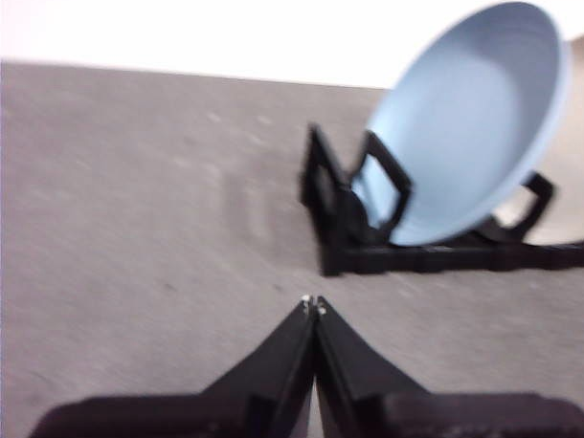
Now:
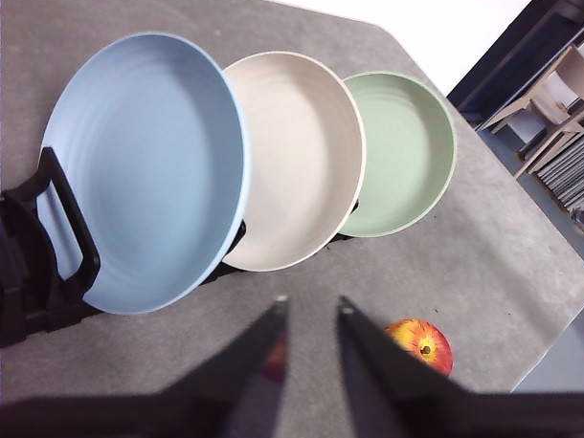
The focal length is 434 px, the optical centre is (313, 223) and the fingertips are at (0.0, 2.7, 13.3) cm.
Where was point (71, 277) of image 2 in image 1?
[380, 226]
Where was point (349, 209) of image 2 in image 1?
out of view
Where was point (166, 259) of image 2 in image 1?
[467, 197]
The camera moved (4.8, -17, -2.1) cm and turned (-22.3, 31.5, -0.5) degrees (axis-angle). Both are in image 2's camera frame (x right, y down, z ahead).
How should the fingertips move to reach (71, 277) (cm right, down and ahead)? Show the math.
Same point in image 1: (380, 226)
Lens distortion: small
Without the rotation = (380, 226) rotated by (22.3, -31.5, 0.5) degrees = (124, 36)
Parallax in y = 36 − 277 = -241 px
Pixels from centre = 36 − 223 = -187 px
Depth = (focal length × move down − pixels from centre × move ahead) ÷ parallax = (434 × (-17) − (-187) × (-2.1)) ÷ (-241) = (-7378 − 392.7) ÷ (-241) = -7770.7 ÷ (-241) = 32.2 cm
Right of the camera ≈ -17.8 cm
Down from the camera ≈ 4.0 cm
Offset = (right, down, depth) − fingertips = (-17.8, 4.0, 32.2) − (0.0, 2.7, 13.3) = (-17.8, 1.3, 18.9) cm
Between the fingers? no
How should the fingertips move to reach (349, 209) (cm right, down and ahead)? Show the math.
Same point in image 1: out of view, so can't triangulate
Depth by eye ≈ 35.5 cm
Right of the camera = (x − centre x) × depth ÷ focal length = (349 − 313) × 35.5 ÷ 434 = 2.9 cm
Down from the camera = (y − centre y) × depth ÷ focal length = (209 − 223) × 35.5 ÷ 434 = -1.1 cm
Offset = (right, down, depth) − fingertips = (2.9, -1.1, 35.5) − (0.0, 2.7, 13.3) = (2.9, -3.8, 22.2) cm
Between the fingers? no
